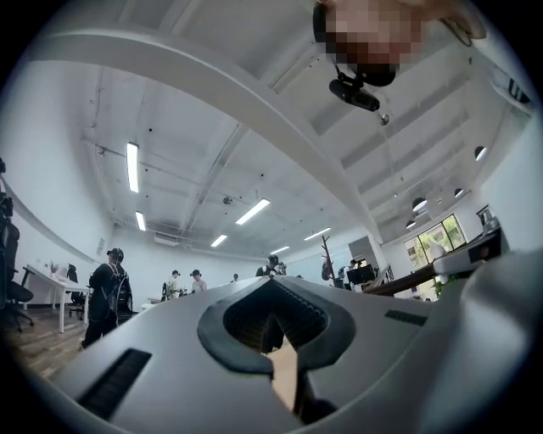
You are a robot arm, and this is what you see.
<question>Tell me the depth offset from the point at (334, 182) to the point at (282, 219). Reply in plain English.</question>
<answer>Seen from the camera, the point at (282, 219) lies further off than the point at (334, 182) by about 3.72 m.</answer>
<question>What's the as-the-crow-flies distance from the point at (334, 182) to the point at (271, 208)? Reply in plain English.</question>
<answer>The actual distance between the point at (334, 182) and the point at (271, 208) is close to 3.13 m.</answer>
<question>Quick one: depth of the point at (255, 143)? Reply in plain English.</question>
<answer>The point at (255, 143) appears at a camera distance of 2.42 m.</answer>
<question>Find the distance between the point at (307, 120) and the camera. Reply in plain English.</question>
<answer>The estimated depth of the point at (307, 120) from the camera is 2.14 m.</answer>
<question>How distant is the point at (307, 120) from the point at (292, 105)? Reply in plain English.</question>
<answer>The estimated distance from the point at (307, 120) to the point at (292, 105) is 0.44 m.</answer>
<question>What's the spatial distance between the point at (282, 219) and the point at (287, 183)? Reply in plain English.</question>
<answer>The real-world distance between the point at (282, 219) and the point at (287, 183) is approximately 1.96 m.</answer>
